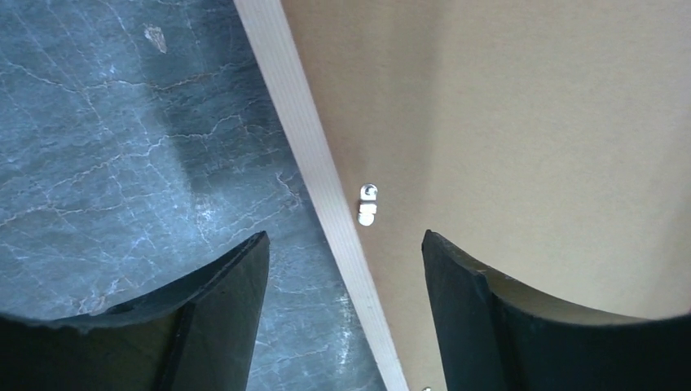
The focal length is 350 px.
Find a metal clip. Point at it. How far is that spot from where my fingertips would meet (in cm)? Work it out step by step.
Where the fingertips would meet: pixel (346, 240), depth: about 14.9 cm
Metal clip: pixel (367, 191), depth: about 18.8 cm
Ahead = object depth - fingertip depth = 18.8 - 14.9 = 3.9 cm
Right of the fingertips: about 1.1 cm
Down from the fingertips: about -2.1 cm
Total distance = sqrt(ahead^2 + right^2 + down^2) = sqrt(3.9^2 + 1.1^2 + (-2.1)^2) = 4.6 cm
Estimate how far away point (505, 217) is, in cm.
22.4
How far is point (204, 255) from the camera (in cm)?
18.1
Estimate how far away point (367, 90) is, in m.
0.17
